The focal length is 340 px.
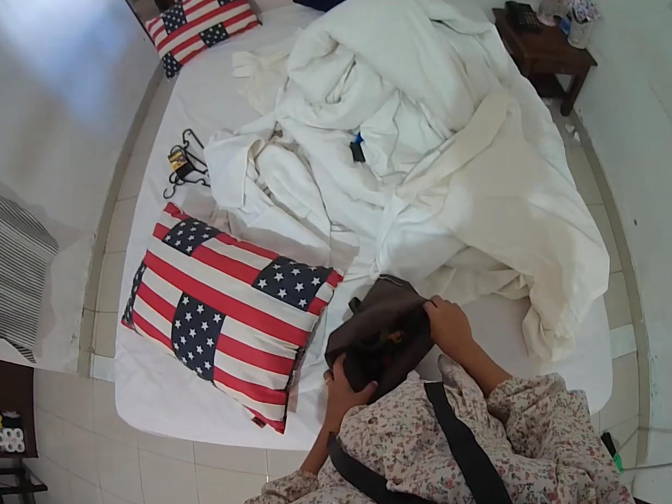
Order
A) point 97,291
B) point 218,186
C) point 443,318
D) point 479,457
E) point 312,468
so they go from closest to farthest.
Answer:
point 479,457 < point 312,468 < point 443,318 < point 218,186 < point 97,291

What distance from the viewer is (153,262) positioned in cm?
78.8

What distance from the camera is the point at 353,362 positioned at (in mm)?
691

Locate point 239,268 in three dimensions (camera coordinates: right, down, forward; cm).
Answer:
(-21.2, 3.8, 71.4)

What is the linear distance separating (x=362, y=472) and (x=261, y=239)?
0.656 metres

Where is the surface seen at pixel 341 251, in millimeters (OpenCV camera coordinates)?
(15, -1, 862)

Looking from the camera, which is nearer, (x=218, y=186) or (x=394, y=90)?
(x=394, y=90)

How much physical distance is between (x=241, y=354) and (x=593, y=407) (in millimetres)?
960

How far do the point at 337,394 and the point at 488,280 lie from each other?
1.554ft

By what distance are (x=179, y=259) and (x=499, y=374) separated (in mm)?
723

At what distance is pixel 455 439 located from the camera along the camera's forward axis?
263 millimetres

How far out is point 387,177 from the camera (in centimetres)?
83.8

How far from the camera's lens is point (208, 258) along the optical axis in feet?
2.396

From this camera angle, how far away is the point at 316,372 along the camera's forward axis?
790 millimetres

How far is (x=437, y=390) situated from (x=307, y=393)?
0.462 meters

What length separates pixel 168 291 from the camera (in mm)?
726

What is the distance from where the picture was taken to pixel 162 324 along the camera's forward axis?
72.1 centimetres

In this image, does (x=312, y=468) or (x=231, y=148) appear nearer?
(x=312, y=468)

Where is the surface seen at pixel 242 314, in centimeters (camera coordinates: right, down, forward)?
(-19.8, 13.5, 68.5)

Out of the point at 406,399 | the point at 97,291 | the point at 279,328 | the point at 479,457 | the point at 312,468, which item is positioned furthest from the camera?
the point at 97,291

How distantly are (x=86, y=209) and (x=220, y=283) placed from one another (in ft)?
5.469

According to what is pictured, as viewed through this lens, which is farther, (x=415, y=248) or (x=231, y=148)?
(x=231, y=148)

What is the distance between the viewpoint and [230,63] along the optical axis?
4.247 ft
